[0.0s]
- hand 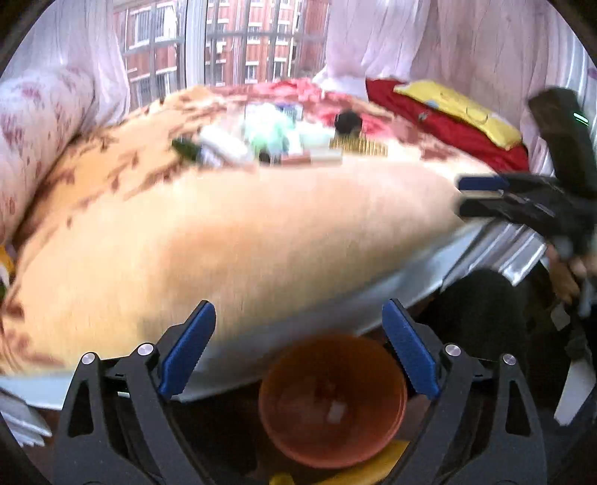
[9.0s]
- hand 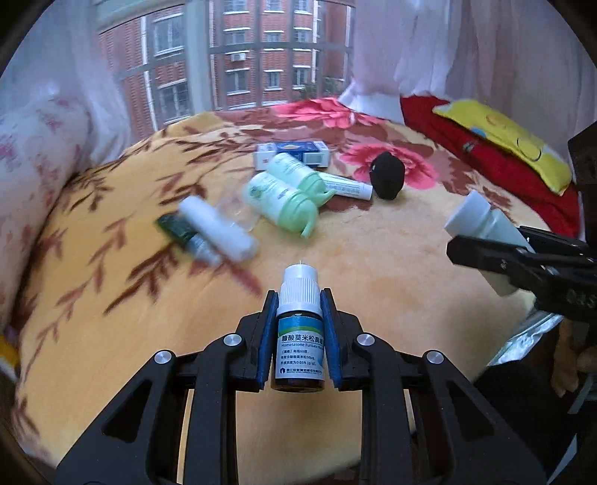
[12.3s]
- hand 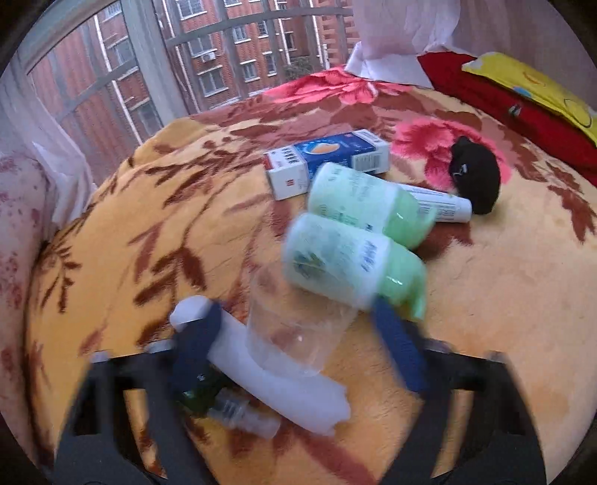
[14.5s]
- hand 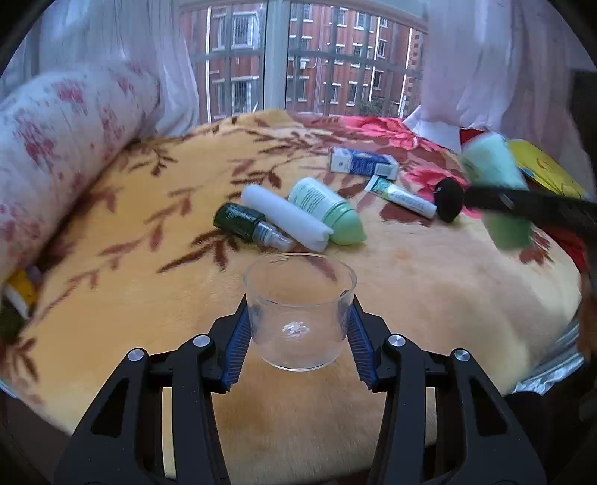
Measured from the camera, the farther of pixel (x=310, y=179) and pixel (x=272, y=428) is pixel (x=310, y=179).
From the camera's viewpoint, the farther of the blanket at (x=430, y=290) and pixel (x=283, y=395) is the blanket at (x=430, y=290).
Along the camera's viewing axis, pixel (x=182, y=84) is 44 cm out.
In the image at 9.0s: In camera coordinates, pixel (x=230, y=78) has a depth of 56 cm.
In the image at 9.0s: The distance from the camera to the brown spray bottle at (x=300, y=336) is 9 cm.
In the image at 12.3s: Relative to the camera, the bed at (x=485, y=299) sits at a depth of 12 cm.
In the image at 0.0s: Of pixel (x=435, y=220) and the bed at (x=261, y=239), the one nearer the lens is the bed at (x=261, y=239).
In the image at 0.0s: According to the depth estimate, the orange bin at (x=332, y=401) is 47 cm from the camera.
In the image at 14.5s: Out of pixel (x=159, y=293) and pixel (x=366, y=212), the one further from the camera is pixel (x=366, y=212).
